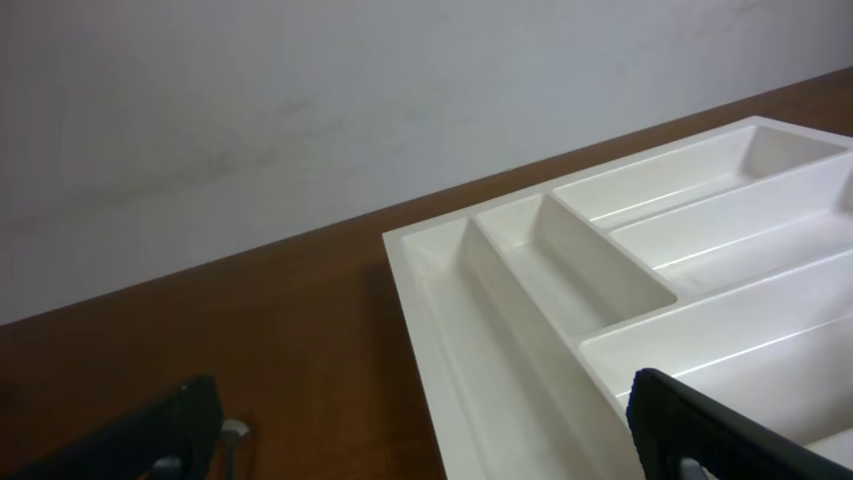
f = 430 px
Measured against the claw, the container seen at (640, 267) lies right.
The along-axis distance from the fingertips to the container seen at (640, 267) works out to 20 centimeters.
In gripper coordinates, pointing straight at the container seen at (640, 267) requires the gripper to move down.
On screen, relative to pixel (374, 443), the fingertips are higher.
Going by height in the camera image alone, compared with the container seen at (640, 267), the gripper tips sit lower.
